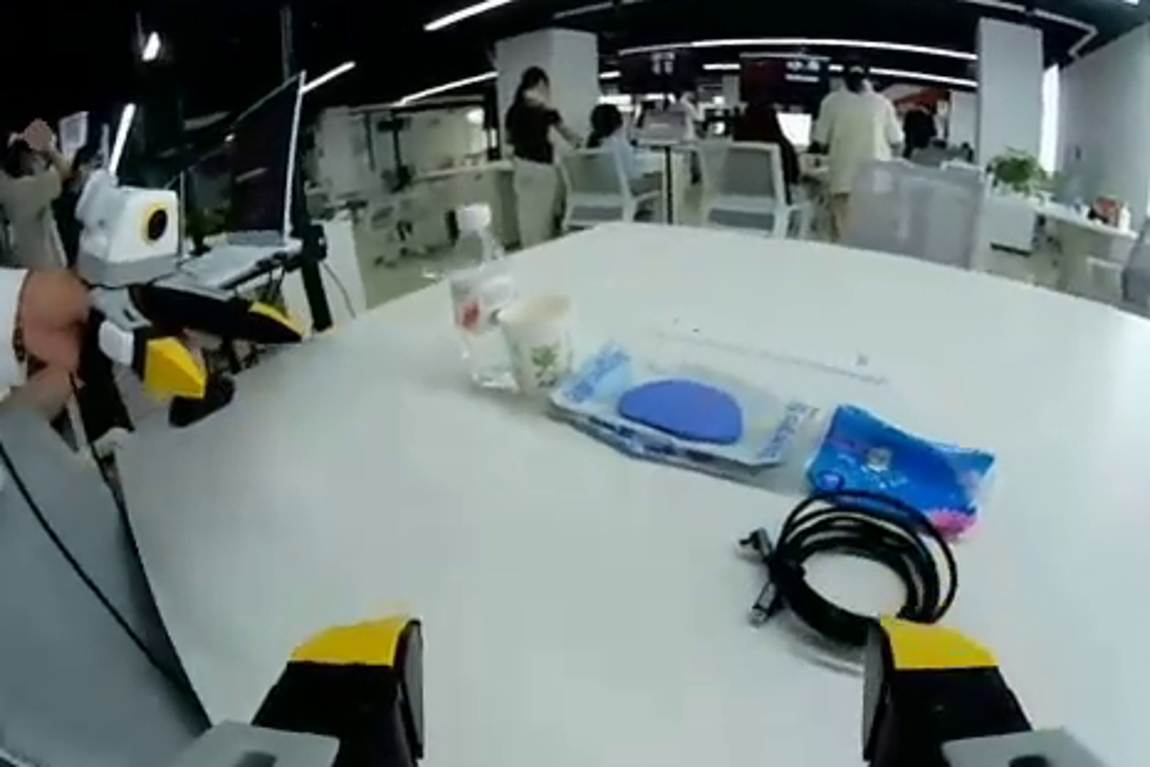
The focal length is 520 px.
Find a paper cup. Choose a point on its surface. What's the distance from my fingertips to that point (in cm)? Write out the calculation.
Where the fingertips would meet: pixel (676, 602), depth ≈ 12.8 cm
Paper cup: pixel (535, 322), depth ≈ 44.0 cm
Forward = object depth - fingertip depth = 44.0 - 12.8 = 31.2 cm
Right of the fingertips ≈ -9.5 cm
Down from the fingertips ≈ -11.3 cm
Distance = √(forward² + right² + down²) = √(31.2² + (-9.5)² + (-11.3)²) = 34.5 cm
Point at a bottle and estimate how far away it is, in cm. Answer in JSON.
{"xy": [481, 270], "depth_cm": 45.5}
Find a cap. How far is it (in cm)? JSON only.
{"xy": [473, 216], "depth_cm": 44.2}
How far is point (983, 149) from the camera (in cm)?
420.0
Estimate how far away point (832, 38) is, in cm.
466.5
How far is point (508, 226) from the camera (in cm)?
416.7
